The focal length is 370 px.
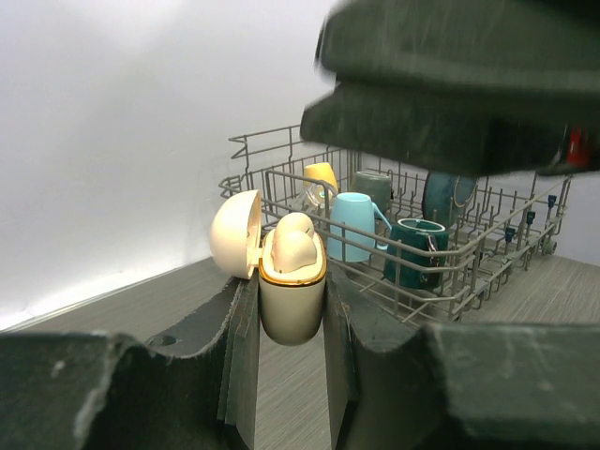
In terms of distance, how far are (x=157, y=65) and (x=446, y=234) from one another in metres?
0.558

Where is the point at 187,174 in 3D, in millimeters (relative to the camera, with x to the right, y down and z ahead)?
(-224, -104, 729)

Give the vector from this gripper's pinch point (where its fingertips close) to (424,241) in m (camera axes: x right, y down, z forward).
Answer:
(0.173, 0.002, 0.358)

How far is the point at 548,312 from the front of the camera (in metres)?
0.535

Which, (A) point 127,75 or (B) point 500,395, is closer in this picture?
(B) point 500,395

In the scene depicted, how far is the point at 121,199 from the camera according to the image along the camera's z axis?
656 mm

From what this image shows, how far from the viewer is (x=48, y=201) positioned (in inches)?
22.86

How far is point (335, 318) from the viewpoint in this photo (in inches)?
3.75

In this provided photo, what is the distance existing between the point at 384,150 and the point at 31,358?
0.429 ft

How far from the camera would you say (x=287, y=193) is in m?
0.875

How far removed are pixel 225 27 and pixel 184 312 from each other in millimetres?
535

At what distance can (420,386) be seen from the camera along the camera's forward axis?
4.0cm

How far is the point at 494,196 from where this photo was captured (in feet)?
2.529

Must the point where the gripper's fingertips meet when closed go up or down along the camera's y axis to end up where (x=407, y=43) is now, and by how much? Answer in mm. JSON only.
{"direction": "up", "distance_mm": 55}

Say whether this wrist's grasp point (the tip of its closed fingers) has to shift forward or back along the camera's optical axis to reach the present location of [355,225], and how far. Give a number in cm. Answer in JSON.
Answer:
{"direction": "forward", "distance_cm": 45.4}

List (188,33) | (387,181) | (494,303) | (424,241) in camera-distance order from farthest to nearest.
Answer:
(387,181) > (188,33) > (494,303) > (424,241)

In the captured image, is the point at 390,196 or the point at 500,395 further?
the point at 390,196

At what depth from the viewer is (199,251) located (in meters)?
0.793

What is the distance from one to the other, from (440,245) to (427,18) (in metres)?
0.477

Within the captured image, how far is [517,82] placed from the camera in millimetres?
70

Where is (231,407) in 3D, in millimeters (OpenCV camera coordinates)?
(-15, 39, 80)

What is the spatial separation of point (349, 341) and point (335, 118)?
0.307 feet

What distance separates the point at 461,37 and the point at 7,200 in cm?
66.9

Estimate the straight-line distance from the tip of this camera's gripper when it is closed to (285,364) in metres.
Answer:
0.352

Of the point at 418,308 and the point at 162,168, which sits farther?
the point at 162,168

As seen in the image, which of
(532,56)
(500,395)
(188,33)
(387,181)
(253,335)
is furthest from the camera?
(387,181)

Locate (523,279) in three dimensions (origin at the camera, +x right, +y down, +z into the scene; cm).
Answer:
(37.6, 8.9, 61.6)
